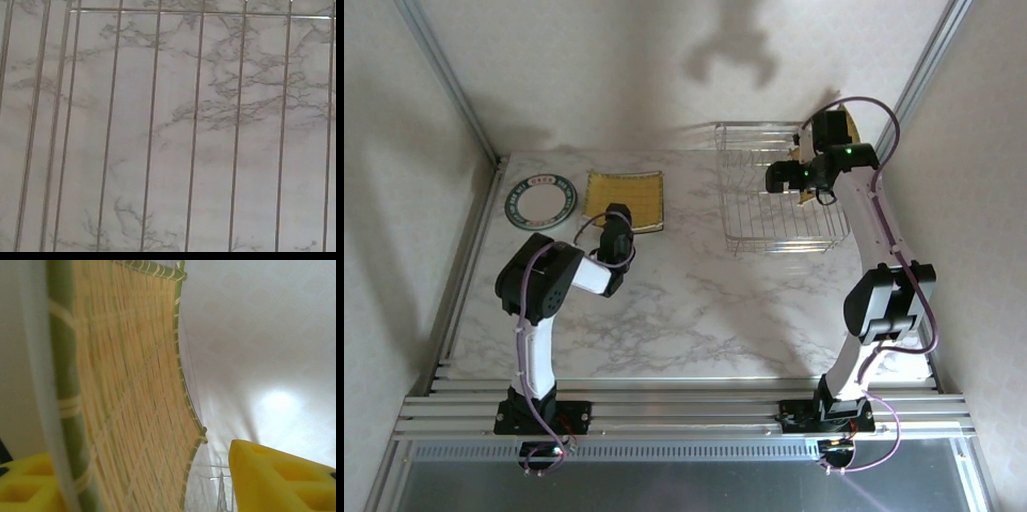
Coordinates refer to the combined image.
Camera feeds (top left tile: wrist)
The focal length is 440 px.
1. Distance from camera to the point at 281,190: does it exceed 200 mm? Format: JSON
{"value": true}
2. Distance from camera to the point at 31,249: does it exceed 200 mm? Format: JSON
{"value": true}
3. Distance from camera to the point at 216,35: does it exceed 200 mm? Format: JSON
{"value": true}
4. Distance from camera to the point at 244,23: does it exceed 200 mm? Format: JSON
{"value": true}
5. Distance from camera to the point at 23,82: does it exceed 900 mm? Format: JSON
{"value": false}
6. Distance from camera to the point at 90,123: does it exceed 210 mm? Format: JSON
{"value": true}
